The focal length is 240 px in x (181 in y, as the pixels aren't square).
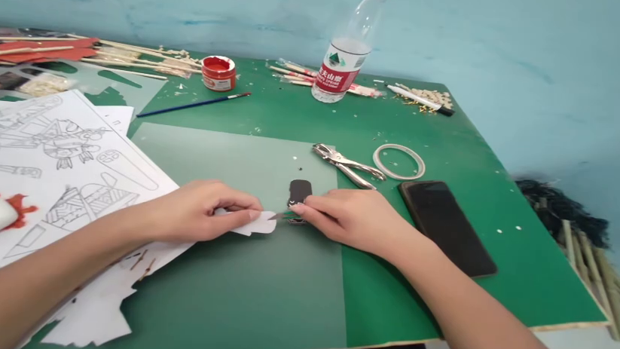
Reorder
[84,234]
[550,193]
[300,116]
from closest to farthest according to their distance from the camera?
[84,234]
[300,116]
[550,193]

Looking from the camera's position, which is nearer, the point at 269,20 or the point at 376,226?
the point at 376,226

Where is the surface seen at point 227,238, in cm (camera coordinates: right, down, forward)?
(-9.8, 10.0, 28.3)

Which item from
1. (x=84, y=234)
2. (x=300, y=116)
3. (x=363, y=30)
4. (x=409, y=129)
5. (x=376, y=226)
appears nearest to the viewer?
(x=84, y=234)

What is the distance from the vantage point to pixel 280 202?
0.319 m

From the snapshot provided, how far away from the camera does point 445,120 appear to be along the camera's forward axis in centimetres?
50.3

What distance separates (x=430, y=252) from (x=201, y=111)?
395 millimetres

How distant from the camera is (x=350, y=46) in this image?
0.333m

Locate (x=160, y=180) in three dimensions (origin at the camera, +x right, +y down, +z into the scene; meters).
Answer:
(-0.191, 0.009, 0.289)

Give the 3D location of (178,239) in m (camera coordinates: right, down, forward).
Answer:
(-0.114, 0.074, 0.203)

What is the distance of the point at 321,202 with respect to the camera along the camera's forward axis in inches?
10.54

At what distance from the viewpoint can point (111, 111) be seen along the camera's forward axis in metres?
0.316

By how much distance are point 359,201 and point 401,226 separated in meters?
0.058

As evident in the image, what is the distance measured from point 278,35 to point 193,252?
0.534m

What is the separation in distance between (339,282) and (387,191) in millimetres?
177

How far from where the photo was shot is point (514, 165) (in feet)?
4.329

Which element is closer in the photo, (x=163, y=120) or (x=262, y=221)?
(x=262, y=221)

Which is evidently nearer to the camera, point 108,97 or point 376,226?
point 376,226

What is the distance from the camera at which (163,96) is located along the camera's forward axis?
1.171 feet

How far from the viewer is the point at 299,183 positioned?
33.1 centimetres

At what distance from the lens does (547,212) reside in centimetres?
141.6

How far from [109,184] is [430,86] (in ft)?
2.374

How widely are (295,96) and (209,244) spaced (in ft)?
1.148
